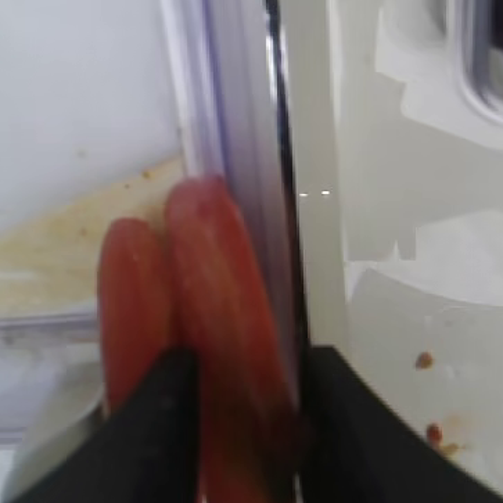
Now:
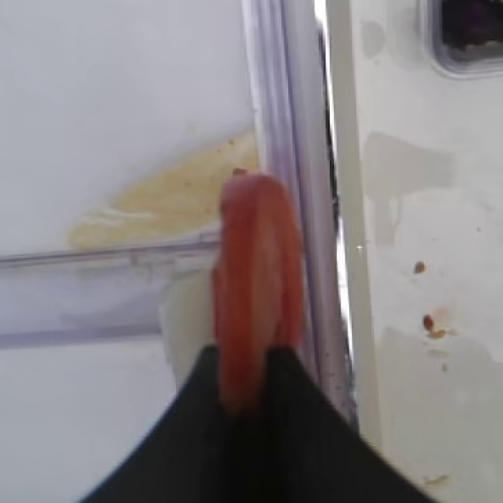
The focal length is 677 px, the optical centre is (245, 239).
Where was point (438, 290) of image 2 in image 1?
[450, 392]
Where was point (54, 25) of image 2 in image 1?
out of view
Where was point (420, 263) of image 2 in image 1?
[426, 355]
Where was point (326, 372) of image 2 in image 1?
hidden
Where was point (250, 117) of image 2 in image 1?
[173, 138]
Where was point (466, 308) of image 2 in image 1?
[488, 416]
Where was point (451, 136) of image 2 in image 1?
[478, 176]
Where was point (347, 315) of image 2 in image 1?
hidden
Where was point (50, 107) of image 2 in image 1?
out of view
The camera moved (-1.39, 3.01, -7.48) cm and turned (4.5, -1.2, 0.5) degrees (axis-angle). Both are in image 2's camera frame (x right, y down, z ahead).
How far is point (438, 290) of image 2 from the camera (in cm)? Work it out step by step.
Match in image 1: (450, 392)
Lens distortion: small
Without the rotation = (450, 392) rotated by (-4.5, 1.2, -0.5) degrees = (472, 448)
Disparity in y = 448 - 290 = 158 px
Pixels from centre = 448 - 239 = 209 px
Depth = (focal length · move down - pixels from centre · move ahead) / disparity = (677 · 3.01 - 209 · (-7.48)) / 158 = (2037.77 - (-1563.32)) / 158 = 3601.09 / 158 = 22.8 cm
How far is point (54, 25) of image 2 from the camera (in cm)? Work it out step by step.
Match in image 1: out of view, so can't triangulate
Depth ≈ 22.0 cm
